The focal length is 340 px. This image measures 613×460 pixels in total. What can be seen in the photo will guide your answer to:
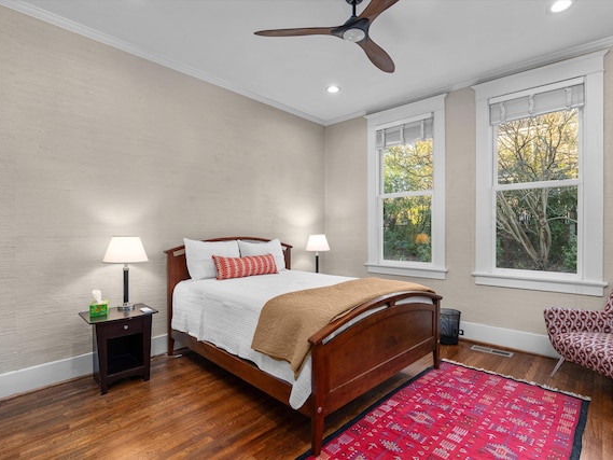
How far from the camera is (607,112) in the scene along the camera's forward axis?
2899 mm

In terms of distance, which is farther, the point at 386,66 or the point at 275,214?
the point at 275,214

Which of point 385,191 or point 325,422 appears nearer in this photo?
point 325,422

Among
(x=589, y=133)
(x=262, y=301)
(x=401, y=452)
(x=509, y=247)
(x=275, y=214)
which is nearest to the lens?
(x=401, y=452)

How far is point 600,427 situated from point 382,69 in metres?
2.93

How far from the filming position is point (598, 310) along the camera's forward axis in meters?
2.89

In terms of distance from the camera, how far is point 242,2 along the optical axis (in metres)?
2.53

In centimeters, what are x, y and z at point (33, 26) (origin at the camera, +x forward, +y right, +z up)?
(272, -213, 159)

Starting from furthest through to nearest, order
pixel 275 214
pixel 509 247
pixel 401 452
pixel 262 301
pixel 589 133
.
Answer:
pixel 275 214 > pixel 509 247 > pixel 589 133 > pixel 262 301 > pixel 401 452

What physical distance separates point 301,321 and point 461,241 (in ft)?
8.44

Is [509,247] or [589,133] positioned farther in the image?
[509,247]

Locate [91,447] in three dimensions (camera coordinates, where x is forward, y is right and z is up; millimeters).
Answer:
(1979, -1230, -1245)

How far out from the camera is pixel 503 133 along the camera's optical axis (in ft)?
11.7

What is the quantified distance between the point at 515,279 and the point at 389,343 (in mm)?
1855

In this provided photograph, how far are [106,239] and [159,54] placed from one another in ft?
6.09

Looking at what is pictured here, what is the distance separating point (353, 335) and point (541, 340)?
91.2 inches

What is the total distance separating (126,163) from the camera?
3.20m

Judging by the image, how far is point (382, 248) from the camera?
15.2 ft

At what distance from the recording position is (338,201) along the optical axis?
200 inches

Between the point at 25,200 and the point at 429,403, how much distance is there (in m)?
3.38

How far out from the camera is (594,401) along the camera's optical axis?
233cm

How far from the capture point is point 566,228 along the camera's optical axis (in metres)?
3.20

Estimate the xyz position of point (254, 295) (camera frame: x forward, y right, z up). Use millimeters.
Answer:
(2520, -381, -488)
